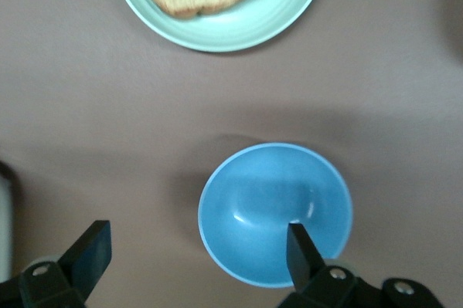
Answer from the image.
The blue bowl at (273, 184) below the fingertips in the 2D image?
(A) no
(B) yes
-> (A)
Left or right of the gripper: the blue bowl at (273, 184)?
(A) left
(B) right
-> (B)
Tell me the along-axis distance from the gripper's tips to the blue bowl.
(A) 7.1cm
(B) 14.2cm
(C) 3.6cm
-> (B)
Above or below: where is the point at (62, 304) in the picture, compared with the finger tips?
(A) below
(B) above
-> (A)
